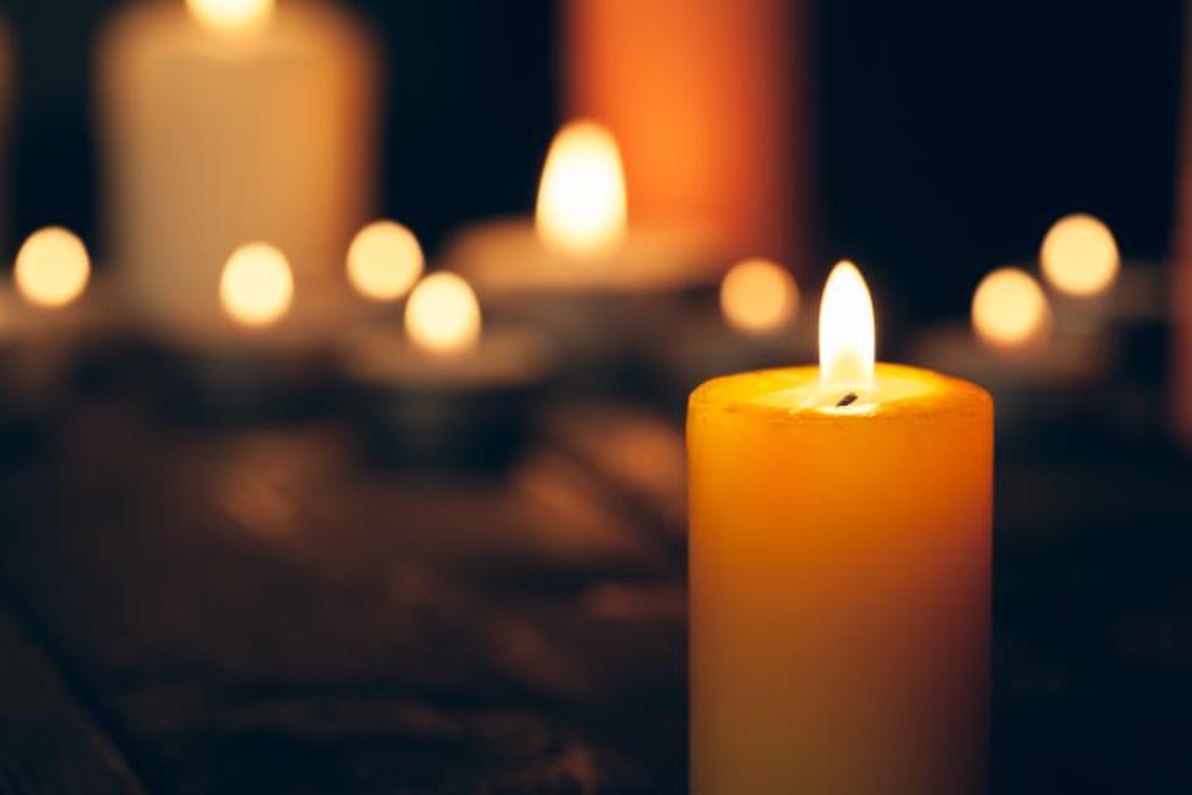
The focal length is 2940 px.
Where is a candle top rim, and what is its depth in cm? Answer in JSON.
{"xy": [878, 406], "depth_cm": 47.5}
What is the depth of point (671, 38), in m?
0.93
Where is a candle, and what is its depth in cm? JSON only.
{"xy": [581, 232], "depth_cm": 79.9}
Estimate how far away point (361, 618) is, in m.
0.58
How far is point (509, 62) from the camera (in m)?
1.08
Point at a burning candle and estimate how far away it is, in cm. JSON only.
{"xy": [841, 572], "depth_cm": 47.2}
